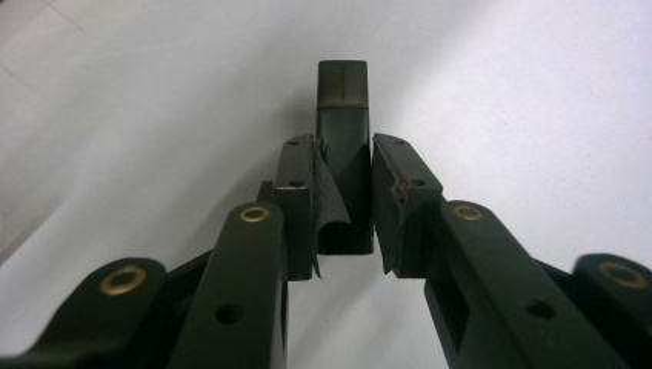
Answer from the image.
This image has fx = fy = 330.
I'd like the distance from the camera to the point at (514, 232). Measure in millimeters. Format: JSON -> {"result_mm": 125}
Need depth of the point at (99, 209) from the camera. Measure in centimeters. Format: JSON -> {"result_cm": 11.9}
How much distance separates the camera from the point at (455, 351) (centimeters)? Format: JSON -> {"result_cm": 6.4}
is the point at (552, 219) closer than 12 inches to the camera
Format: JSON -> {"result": true}
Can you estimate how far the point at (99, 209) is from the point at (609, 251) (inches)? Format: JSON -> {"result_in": 7.5}
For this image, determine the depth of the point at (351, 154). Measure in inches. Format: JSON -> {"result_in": 3.9}
